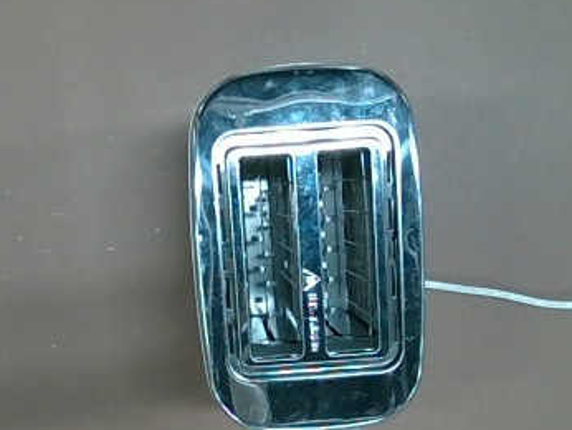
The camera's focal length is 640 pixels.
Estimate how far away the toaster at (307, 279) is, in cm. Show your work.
Physical span ≈ 24.5 cm
Edges: (301, 64), (312, 428)
Span in pixels = √((312 − 301)² + (428 − 64)²) = 364 px
Depth = focal length × physical span / span in pixels = 640 × 24.5 / 364 = 43.1 cm
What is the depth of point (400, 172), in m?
0.42
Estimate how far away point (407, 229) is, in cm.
43.1
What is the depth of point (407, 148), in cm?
42.1
